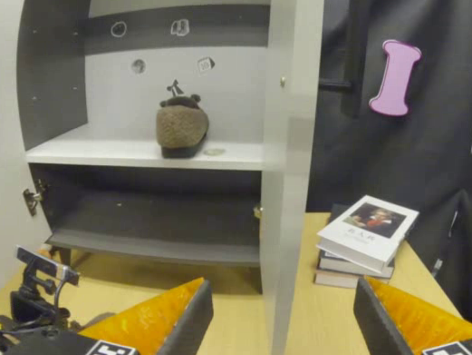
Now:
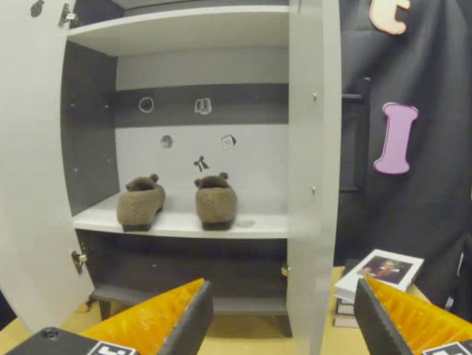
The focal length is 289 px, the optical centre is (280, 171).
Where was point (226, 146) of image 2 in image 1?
[203, 69]
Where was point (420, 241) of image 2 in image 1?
[415, 192]
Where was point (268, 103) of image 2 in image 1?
[252, 24]
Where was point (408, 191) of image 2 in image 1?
[404, 135]
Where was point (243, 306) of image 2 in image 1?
[212, 254]
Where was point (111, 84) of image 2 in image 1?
[84, 12]
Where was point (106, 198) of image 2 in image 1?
[70, 129]
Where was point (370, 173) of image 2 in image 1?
[364, 111]
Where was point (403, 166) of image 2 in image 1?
[401, 108]
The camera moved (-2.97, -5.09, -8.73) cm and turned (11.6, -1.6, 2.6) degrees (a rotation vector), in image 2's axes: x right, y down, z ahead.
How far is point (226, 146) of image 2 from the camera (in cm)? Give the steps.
Same point in image 1: (203, 69)
Lens distortion: too large to triangulate
Estimated depth ≈ 76.3 cm
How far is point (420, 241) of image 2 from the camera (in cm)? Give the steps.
Same point in image 1: (415, 192)
Lens distortion: too large to triangulate
Estimated depth ≈ 107.2 cm
